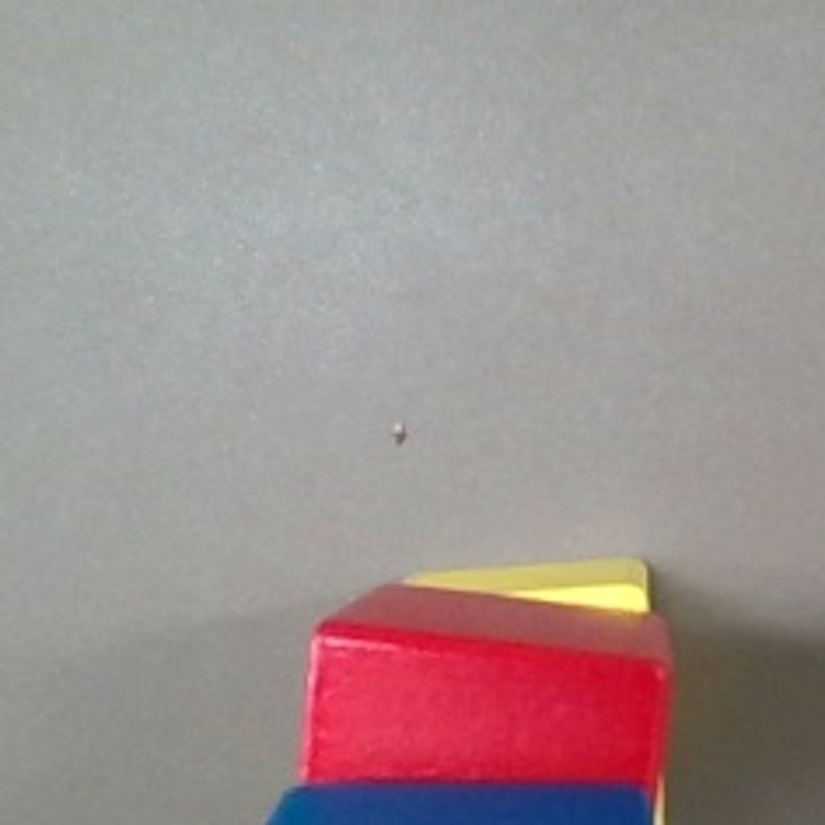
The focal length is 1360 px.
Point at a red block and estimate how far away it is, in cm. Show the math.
Pixel: (438, 686)
Opposite edges: (308, 683), (668, 694)
Span in the image = sqrt((668 - 308)**2 + (694 - 683)**2) = 360 px
True span ~ 4.7 cm
Distance = focal length * true span / span in the image = 1360 * 4.7 / 360 = 17.8 cm
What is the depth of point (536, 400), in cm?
27.7
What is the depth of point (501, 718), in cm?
17.5
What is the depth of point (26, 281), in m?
0.281
